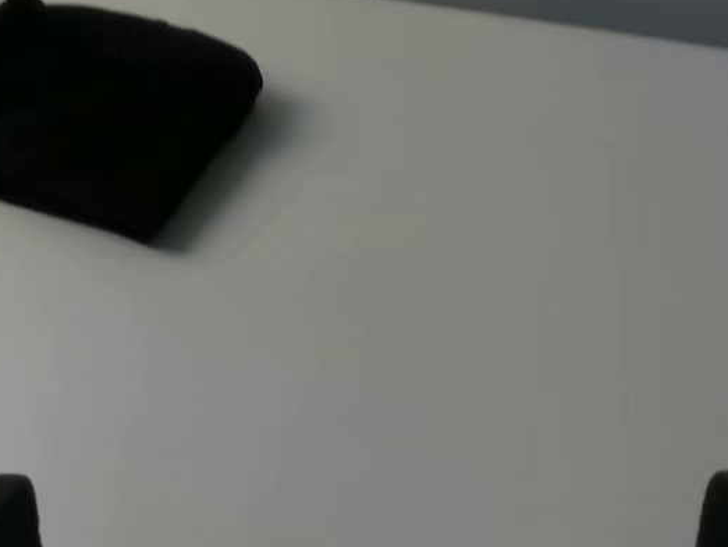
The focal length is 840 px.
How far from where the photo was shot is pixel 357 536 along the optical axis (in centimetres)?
37.6

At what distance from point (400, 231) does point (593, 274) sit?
0.372ft

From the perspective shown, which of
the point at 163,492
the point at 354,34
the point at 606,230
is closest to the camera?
the point at 163,492

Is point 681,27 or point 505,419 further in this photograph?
point 681,27

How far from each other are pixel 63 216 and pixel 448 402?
0.265m

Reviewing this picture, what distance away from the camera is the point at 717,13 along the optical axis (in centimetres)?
68.3

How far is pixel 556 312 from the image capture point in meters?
0.461

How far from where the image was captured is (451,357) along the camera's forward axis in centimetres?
44.2

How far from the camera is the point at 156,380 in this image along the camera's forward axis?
1.423 ft

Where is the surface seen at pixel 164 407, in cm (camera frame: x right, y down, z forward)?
(-10.1, 6.8, 42.3)

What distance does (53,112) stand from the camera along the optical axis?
0.543 meters

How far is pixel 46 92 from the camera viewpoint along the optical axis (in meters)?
0.556

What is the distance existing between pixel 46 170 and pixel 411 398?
271mm

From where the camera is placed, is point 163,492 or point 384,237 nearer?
point 163,492

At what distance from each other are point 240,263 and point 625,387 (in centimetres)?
22.2

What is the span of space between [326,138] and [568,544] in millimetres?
307

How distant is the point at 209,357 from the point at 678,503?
238mm

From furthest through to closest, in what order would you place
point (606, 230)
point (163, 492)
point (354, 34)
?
point (354, 34) → point (606, 230) → point (163, 492)

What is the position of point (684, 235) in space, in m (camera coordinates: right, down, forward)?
(0.185, -0.022, 0.497)

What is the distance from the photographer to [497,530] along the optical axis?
0.377 m

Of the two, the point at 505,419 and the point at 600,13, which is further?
the point at 600,13

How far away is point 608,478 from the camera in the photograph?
0.395m

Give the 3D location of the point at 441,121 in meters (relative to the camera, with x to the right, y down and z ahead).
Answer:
(0.053, -0.103, 0.572)
